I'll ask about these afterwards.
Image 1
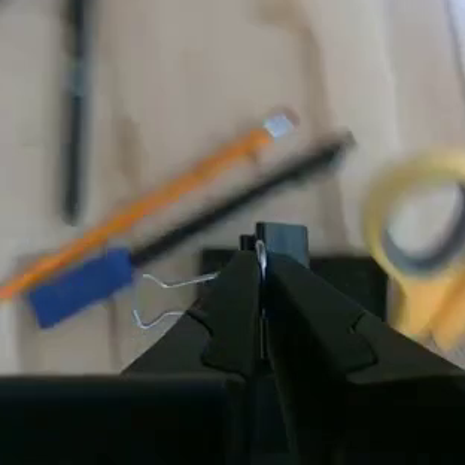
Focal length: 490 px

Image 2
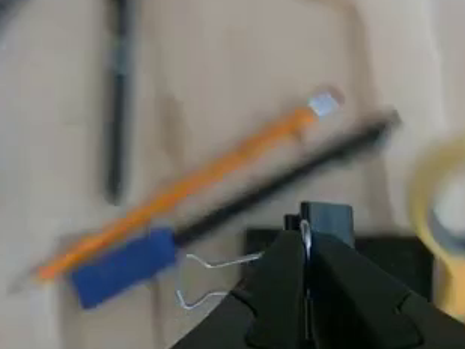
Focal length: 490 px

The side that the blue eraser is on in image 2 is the left.
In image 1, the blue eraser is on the left.
